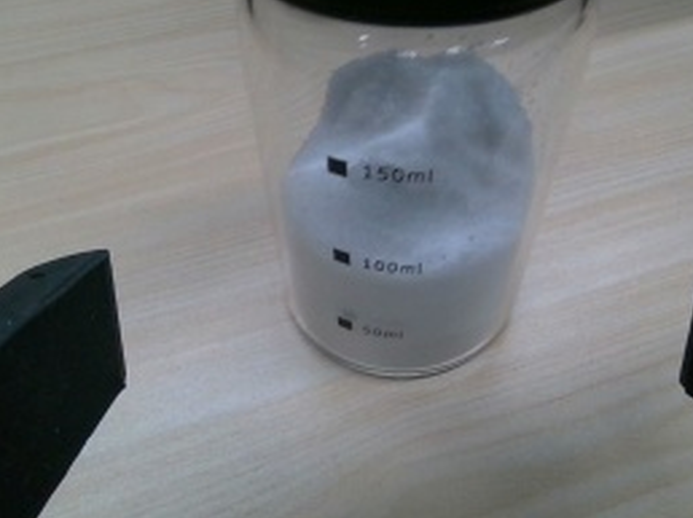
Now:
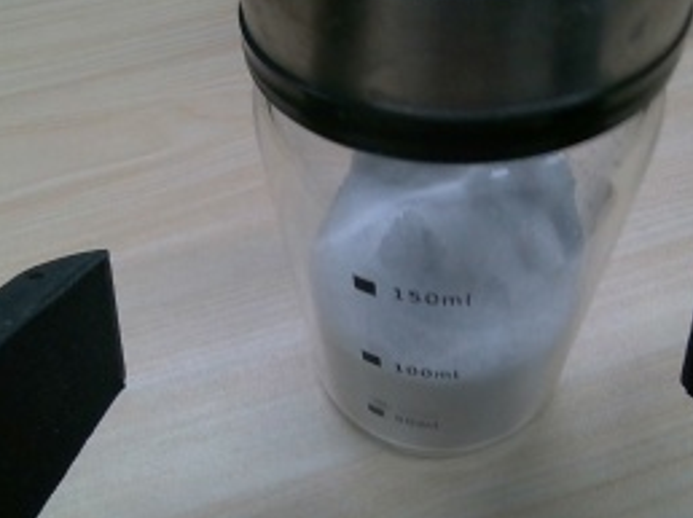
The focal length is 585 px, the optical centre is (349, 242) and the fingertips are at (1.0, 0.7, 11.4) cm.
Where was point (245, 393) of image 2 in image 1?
[217, 328]
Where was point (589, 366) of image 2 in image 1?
[541, 300]
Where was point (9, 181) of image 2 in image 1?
out of view
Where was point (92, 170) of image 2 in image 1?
[66, 135]
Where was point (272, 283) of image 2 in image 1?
[245, 232]
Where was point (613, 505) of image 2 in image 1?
[566, 416]
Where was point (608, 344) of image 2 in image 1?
[558, 282]
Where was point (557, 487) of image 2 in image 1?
[514, 401]
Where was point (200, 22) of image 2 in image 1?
[174, 7]
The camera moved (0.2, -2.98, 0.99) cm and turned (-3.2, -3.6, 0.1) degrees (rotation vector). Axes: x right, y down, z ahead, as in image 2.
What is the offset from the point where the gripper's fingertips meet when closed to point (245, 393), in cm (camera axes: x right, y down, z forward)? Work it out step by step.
In image 1: (217, 328)
Lens distortion: small
With the camera's turn undone = (217, 328) rotated by (3.2, 3.6, -0.1) degrees = (256, 294)
Parallax in y = 294 - 393 = -99 px
Pixels from centre = 294 - 242 = 52 px
Depth = (focal length × move down - pixels from centre × move ahead) / parallax = (585 × (-2.98) - 52 × 0.99) / (-99) = (-1743.3 - 51.48) / (-99) = -1794.78 / (-99) = 18.1 cm
Right of the camera = (x - centre x) × depth / focal length = (245 - 349) × 18.1 / 585 = -3.2 cm
Down from the camera = (y - centre y) × depth / focal length = (393 - 242) × 18.1 / 585 = 4.7 cm
Offset = (right, down, depth) - fingertips = (-3.2, 4.7, 18.1) - (1.0, 0.7, 11.4) = (-4.2, 4.0, 6.7) cm
Would the fingertips close on that exact spot? no
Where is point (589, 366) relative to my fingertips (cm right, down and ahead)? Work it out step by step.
In image 1: (541, 300)
Lens distortion: small
With the camera's turn undone = (541, 300) rotated by (3.2, 3.6, -0.1) degrees = (582, 268)
Parallax in y = 268 - 366 = -98 px
Pixels from centre = 268 - 242 = 26 px
Depth = (focal length × move down - pixels from centre × move ahead) / parallax = (585 × (-2.98) - 26 × 0.99) / (-98) = (-1743.3 - 25.74) / (-98) = -1769.04 / (-98) = 18.1 cm
Right of the camera = (x - centre x) × depth / focal length = (589 - 349) × 18.1 / 585 = 7.4 cm
Down from the camera = (y - centre y) × depth / focal length = (366 - 242) × 18.1 / 585 = 3.8 cm
Offset = (right, down, depth) - fingertips = (7.4, 3.8, 18.1) - (1.0, 0.7, 11.4) = (6.4, 3.1, 6.7) cm
Would the fingertips close on that exact spot? no
